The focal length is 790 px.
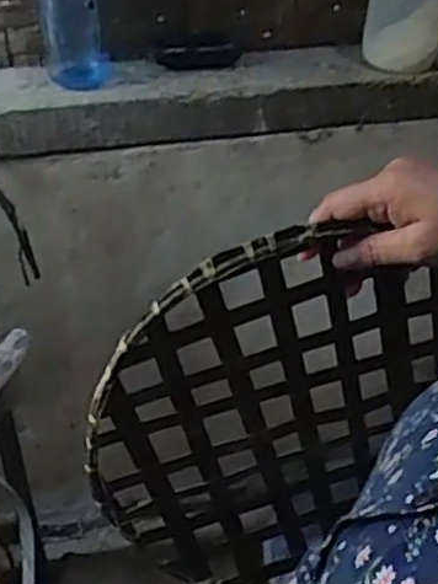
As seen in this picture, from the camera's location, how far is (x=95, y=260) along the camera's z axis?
3.566 ft

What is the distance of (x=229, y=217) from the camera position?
110.0 centimetres

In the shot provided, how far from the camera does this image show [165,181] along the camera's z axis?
103.4 centimetres

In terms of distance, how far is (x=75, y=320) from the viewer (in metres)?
1.135

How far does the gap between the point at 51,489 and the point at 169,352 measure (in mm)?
965

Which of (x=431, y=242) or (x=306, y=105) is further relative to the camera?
(x=306, y=105)

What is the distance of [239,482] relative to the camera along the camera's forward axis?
59.5 centimetres

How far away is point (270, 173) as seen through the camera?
3.489 ft

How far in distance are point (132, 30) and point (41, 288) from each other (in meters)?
0.347

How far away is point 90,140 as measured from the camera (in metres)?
0.975

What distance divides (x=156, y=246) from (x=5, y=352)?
430mm

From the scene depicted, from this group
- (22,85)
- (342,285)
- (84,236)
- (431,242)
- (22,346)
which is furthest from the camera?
(84,236)

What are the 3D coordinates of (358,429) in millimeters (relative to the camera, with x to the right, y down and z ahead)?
(104, 103, 582)

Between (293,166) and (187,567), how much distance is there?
0.597 m

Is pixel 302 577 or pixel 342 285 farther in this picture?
pixel 342 285

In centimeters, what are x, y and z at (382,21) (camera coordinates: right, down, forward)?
(20.8, -34.0, 105.7)

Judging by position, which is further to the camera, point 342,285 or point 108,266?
point 108,266

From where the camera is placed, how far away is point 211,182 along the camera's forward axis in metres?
1.052

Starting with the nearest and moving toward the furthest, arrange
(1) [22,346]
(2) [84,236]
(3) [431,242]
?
(3) [431,242], (1) [22,346], (2) [84,236]

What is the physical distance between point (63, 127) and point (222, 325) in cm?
52.3

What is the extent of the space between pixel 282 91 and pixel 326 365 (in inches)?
21.46

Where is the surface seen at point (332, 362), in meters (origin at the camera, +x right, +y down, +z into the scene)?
(0.078, 0.049, 0.544)

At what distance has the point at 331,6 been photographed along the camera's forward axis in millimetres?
1060
